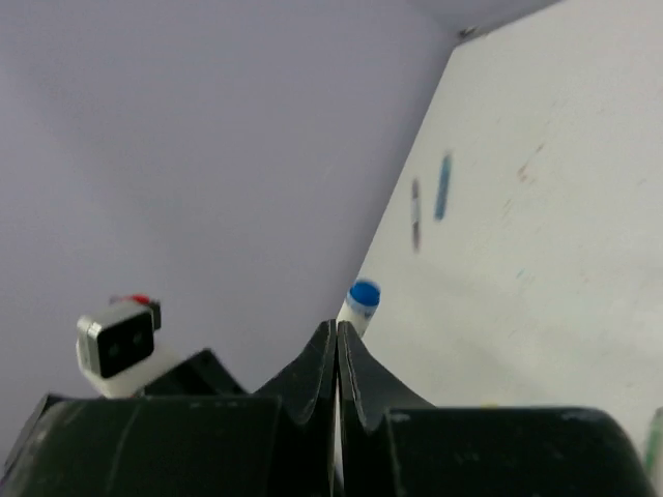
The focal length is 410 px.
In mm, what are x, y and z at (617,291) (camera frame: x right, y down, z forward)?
(225, 30, 326)

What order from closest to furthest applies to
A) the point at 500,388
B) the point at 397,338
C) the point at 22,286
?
the point at 500,388
the point at 397,338
the point at 22,286

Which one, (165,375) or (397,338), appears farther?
(397,338)

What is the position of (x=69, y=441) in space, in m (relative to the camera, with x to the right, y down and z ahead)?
(-0.022, 0.015, 0.032)

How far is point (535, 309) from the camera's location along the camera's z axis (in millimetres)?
390

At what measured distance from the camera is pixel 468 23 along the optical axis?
687mm

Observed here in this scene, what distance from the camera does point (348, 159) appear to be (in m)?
0.74

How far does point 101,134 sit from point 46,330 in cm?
32.5

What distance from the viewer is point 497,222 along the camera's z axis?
18.84 inches

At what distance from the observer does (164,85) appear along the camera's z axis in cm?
62.3

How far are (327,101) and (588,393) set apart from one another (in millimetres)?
583

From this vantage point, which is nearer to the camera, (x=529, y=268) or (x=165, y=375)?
(x=165, y=375)

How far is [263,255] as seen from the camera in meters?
0.73

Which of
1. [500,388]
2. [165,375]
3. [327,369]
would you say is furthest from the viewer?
[500,388]

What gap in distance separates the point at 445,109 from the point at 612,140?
34.9cm

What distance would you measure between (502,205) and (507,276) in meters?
0.09

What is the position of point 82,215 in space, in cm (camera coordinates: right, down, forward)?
(-39.9, -6.1, 62.5)

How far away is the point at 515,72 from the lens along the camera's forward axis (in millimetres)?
550

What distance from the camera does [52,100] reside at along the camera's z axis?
0.58 metres

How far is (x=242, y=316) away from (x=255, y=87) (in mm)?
395

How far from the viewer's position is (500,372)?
1.315ft

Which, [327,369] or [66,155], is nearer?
[327,369]

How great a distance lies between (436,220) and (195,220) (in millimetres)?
392
